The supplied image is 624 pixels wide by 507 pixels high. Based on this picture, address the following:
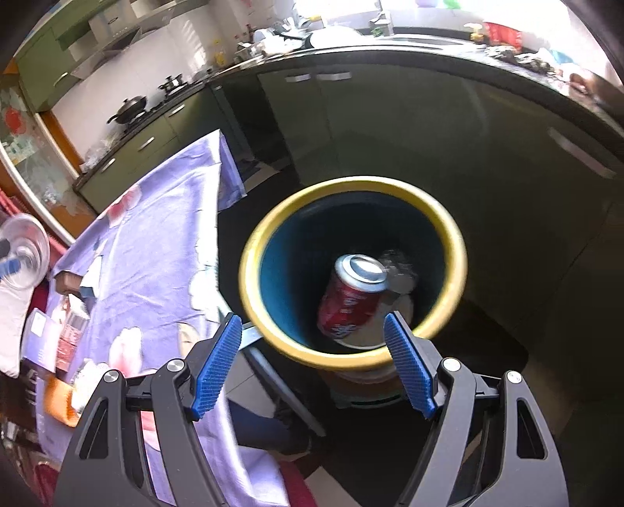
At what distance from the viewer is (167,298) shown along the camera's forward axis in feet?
0.672

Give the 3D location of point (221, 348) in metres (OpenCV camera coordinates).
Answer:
(-0.036, 0.037, 0.089)

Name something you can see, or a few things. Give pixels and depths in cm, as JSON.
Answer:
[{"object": "bin", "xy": [257, 289], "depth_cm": 23.7}, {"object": "table", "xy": [156, 242], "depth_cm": 27.0}]

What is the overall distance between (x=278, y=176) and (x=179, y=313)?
1.398m

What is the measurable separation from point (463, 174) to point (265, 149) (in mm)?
1269

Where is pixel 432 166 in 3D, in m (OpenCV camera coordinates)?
(0.296, -0.217, 0.490)

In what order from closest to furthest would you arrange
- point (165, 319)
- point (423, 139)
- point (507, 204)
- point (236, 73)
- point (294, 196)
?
point (165, 319) → point (294, 196) → point (507, 204) → point (423, 139) → point (236, 73)

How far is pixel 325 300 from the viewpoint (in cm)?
32.1

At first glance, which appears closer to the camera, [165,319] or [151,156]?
[165,319]

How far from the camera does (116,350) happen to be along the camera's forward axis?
0.611 feet

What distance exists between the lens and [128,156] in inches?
49.09

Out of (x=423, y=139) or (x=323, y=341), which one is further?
(x=423, y=139)

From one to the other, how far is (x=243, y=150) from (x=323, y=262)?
1.753 m

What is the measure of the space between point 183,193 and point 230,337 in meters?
0.302

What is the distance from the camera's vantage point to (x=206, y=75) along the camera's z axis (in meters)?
1.411

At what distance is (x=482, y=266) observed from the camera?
54.3 cm

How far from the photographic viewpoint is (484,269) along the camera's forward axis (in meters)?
0.542

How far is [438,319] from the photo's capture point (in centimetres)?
16.8
